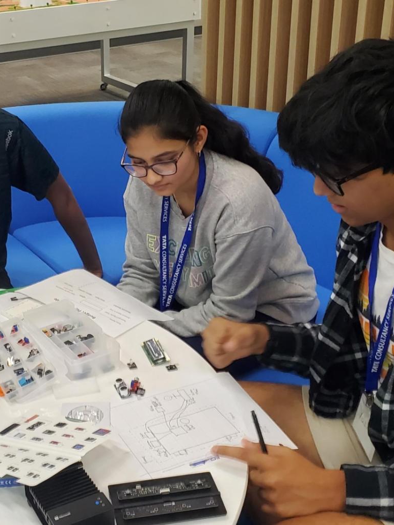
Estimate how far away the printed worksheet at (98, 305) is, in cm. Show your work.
Edges: (20, 290), (172, 319)
True size parallel to the image plane ≈ 39.8 cm
Size in pixels = sqrt((172 - 20)^2 + (319 - 290)^2) = 155 px
Focal length ≈ 650 px
Depth = focal length * true size / size in pixels = 650 * 39.8 / 155 = 166.9 cm
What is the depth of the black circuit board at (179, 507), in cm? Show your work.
Edges: (121, 517), (222, 504)
True size parallel to the image plane ≈ 16.3 cm
Size in pixels = sqrt((222 - 121)^2 + (517 - 504)^2) = 102 px
Depth = focal length * true size / size in pixels = 650 * 16.3 / 102 = 103.9 cm
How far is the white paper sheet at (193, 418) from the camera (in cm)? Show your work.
Edges: (111, 410), (296, 448)
True size parallel to the image plane ≈ 36.2 cm
Size in pixels = sqrt((296 - 111)^2 + (448 - 410)^2) = 189 px
Depth = focal length * true size / size in pixels = 650 * 36.2 / 189 = 124.5 cm
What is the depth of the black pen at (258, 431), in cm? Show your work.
Edges: (252, 410), (265, 453)
True size parallel to the image plane ≈ 8.3 cm
Size in pixels = sqrt((265 - 252)^2 + (453 - 410)^2) = 45 px
Depth = focal length * true size / size in pixels = 650 * 8.3 / 45 = 119.9 cm
